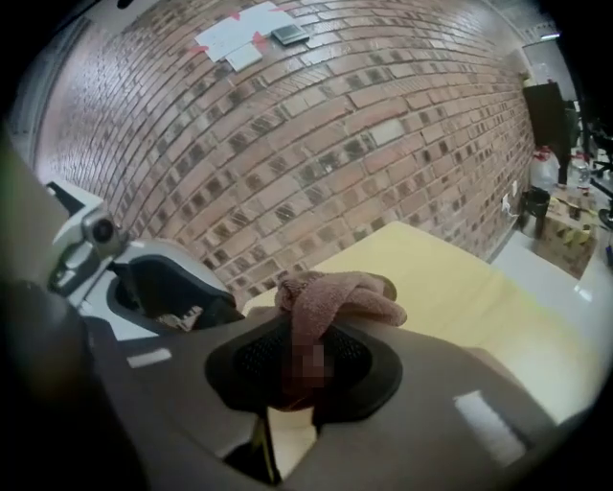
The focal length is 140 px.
[request] What depth would a depth sensor at the camera report for point <337, 269>?
[reply] 15.5 inches
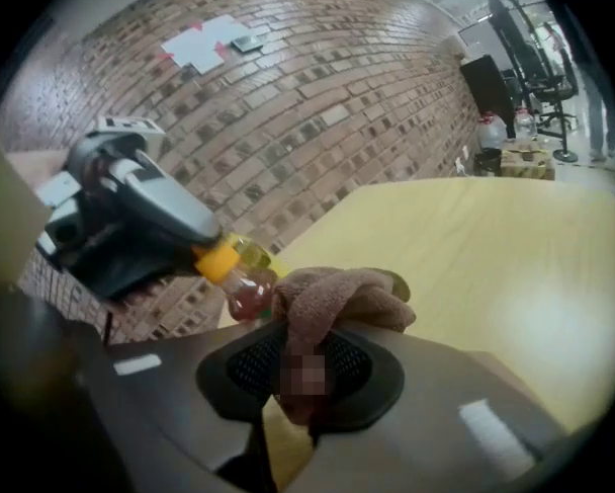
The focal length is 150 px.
[request] What depth would a depth sensor at the camera report for point <381, 322>?
[reply] 3.8 inches
